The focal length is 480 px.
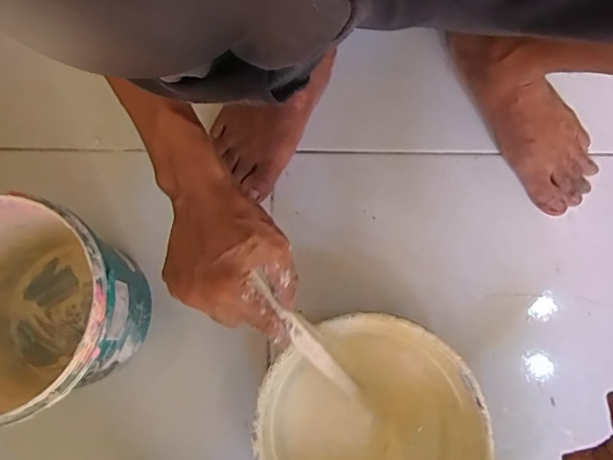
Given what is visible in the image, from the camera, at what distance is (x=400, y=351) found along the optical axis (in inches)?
18.49

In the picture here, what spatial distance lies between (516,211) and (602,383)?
18.8cm

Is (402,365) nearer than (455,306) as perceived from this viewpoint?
Yes

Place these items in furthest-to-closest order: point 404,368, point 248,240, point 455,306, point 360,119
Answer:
point 360,119 > point 455,306 > point 404,368 > point 248,240

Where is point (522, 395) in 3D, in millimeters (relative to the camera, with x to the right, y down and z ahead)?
(215, 165, 489)

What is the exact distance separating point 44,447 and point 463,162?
57.1 cm

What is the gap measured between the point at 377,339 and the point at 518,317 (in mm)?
155

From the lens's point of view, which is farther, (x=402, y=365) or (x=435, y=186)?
(x=435, y=186)

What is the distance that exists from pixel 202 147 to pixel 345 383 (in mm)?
234

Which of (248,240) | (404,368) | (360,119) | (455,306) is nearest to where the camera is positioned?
(248,240)

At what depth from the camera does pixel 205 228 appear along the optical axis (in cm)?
32.9

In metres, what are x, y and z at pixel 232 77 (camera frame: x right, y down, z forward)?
(-0.038, -0.079, 0.242)

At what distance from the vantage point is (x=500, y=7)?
0.385 meters

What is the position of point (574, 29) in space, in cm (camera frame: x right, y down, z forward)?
(18.9, -14.2, 34.2)

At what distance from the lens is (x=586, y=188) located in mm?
525

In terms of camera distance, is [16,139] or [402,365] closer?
[402,365]

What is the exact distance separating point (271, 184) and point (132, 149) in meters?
0.162

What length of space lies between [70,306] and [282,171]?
0.857ft

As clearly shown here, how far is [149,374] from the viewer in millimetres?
601

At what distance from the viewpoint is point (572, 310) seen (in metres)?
0.508

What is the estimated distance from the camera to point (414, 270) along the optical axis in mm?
516

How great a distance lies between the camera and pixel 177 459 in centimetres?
57.1

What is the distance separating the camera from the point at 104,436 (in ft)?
1.834
